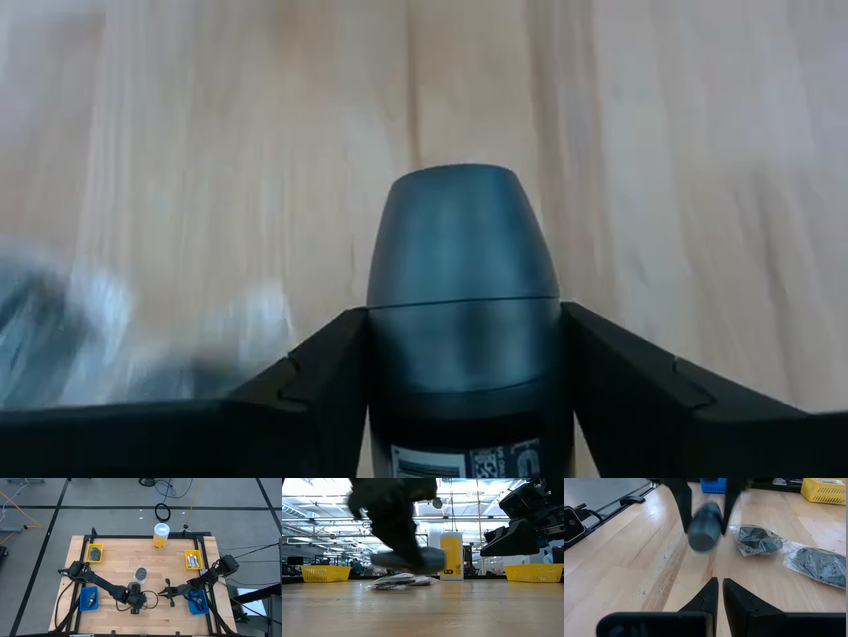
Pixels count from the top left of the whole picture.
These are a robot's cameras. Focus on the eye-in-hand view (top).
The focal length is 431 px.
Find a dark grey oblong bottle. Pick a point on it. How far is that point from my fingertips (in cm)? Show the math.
Where the fingertips would meet: pixel (467, 318), depth ≈ 11.0 cm
Dark grey oblong bottle: pixel (461, 306), depth ≈ 8.2 cm
Ahead = object depth − fingertip depth = 8.2 − 11.0 = -2.8 cm
Right of the fingertips ≈ -0.4 cm
Down from the fingertips ≈ -0.7 cm
Total distance = √(ahead² + right² + down²) = √((-2.8)² + (-0.4)² + (-0.7)²) = 2.9 cm
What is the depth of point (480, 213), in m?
0.087
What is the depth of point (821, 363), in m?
0.125
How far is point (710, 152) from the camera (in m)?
0.141
